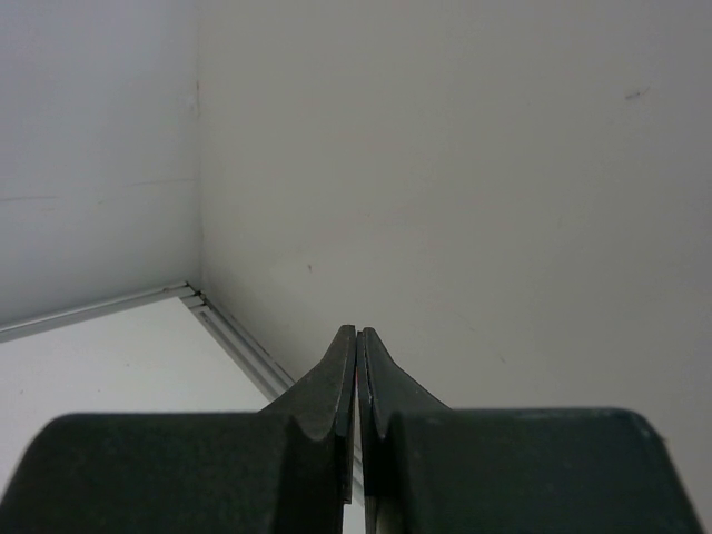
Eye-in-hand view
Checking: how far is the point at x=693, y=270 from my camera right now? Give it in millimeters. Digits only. 264
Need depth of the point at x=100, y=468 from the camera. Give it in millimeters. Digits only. 31
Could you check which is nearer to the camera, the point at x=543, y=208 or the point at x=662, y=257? point at x=662, y=257
